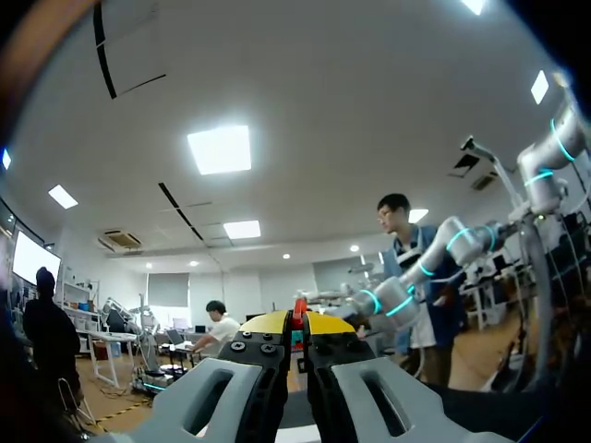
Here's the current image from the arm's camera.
- How far does the camera sit from the spot at pixel (360, 298) (m)? Just the number.
= 0.63
- How far does the camera sit from the spot at pixel (379, 234) (m)? Just the number.
= 4.54
- How far does the camera sit from the spot at pixel (319, 179) (m)? Just the number.
= 2.48
- How far does the camera sit from the spot at pixel (234, 299) (m)? Just the number.
= 4.63
- How far does the camera sit from the spot at pixel (344, 244) (m)? Just the number.
= 4.55
- How far does the camera sit from the spot at pixel (454, 248) (m)? Just the number.
= 0.56
